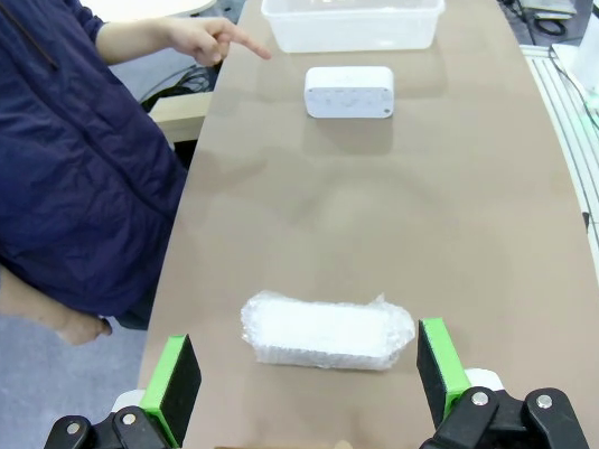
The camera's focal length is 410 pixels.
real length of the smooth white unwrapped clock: 5 inches.
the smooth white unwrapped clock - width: 3 inches.
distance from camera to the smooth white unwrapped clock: 23 inches.
